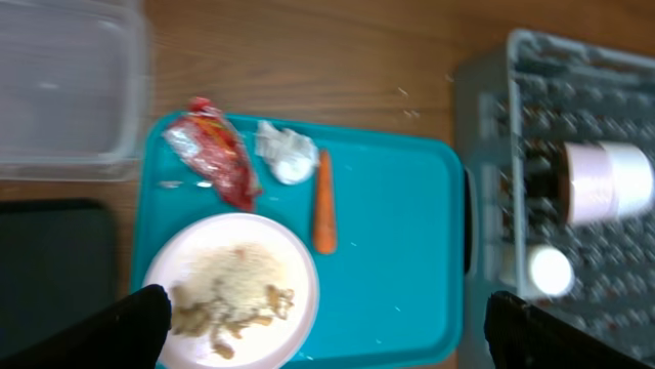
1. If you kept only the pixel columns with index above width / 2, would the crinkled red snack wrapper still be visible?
no
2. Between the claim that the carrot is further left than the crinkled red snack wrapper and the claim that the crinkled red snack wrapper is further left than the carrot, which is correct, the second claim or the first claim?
the second claim
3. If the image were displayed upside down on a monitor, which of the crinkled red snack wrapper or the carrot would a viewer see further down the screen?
the crinkled red snack wrapper
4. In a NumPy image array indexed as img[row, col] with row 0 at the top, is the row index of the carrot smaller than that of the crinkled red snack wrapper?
no
